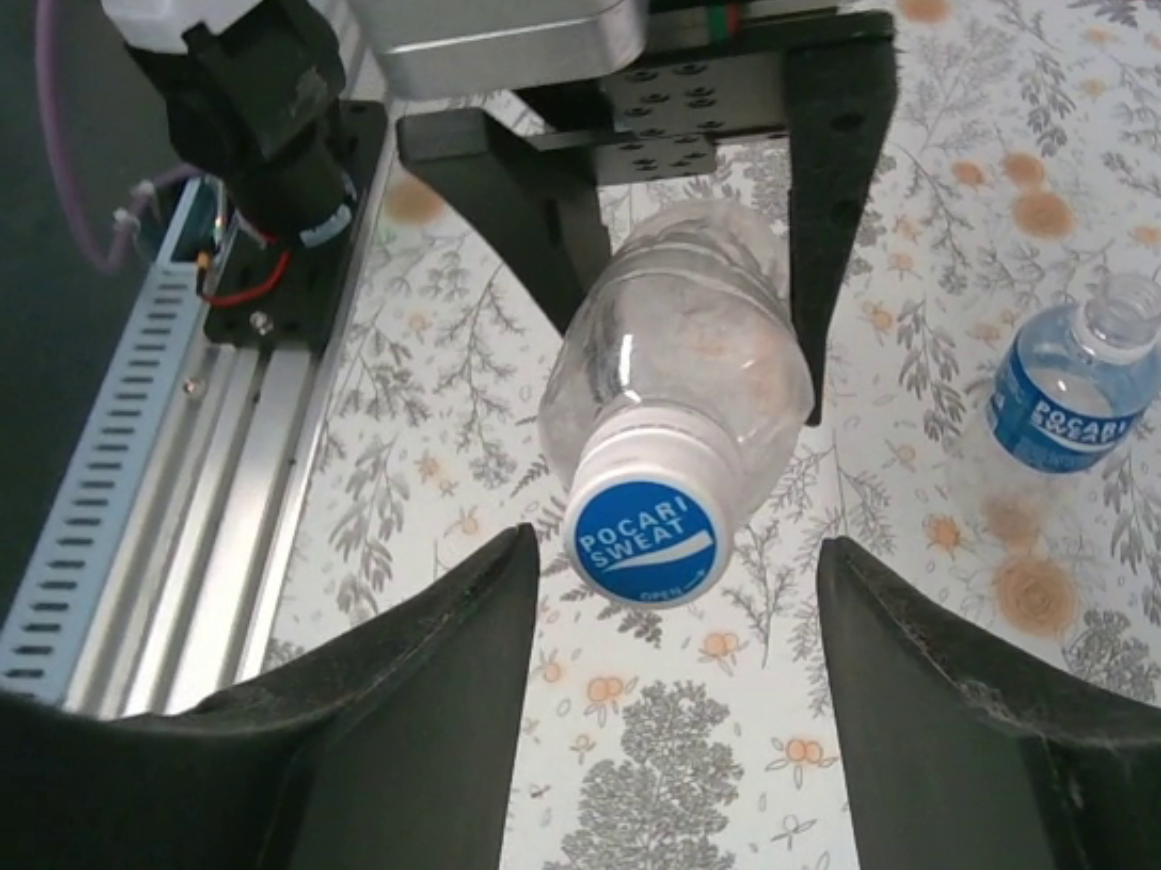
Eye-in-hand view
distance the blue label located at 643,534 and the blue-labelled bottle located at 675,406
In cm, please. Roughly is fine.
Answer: 3 cm
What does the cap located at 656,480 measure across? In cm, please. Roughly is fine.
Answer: 3 cm
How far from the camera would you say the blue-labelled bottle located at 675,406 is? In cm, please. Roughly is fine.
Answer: 16 cm
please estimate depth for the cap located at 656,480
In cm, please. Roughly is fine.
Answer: 14 cm
